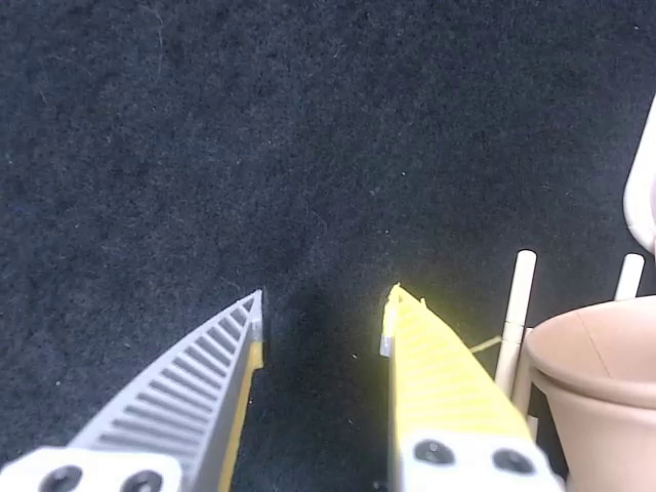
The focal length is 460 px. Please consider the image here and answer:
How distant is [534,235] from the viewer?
0.541 feet

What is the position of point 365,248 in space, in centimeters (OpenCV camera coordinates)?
(1.3, 0.1, 15.9)

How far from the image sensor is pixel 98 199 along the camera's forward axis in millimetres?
152

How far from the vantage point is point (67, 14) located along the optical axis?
156mm

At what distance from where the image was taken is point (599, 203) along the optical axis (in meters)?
0.169

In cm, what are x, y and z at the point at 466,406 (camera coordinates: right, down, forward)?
(2.7, 3.1, 8.9)

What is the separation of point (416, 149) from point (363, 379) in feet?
0.268

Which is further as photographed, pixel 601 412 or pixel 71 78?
pixel 71 78

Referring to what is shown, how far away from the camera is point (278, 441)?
150mm

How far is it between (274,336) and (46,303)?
2.86 inches

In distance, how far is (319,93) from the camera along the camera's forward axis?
162 millimetres

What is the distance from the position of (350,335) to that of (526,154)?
0.298 ft

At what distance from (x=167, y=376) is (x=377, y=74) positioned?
123mm

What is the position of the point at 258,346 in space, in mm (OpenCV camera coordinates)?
(-17, 26, 119)

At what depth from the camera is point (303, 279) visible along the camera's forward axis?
15.6cm

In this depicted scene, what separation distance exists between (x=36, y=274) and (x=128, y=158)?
0.154ft

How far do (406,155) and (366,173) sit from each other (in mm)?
16

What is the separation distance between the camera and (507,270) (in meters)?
0.163

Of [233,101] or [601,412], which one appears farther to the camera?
[233,101]

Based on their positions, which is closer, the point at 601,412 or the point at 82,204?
the point at 601,412

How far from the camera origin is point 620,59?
0.175 meters
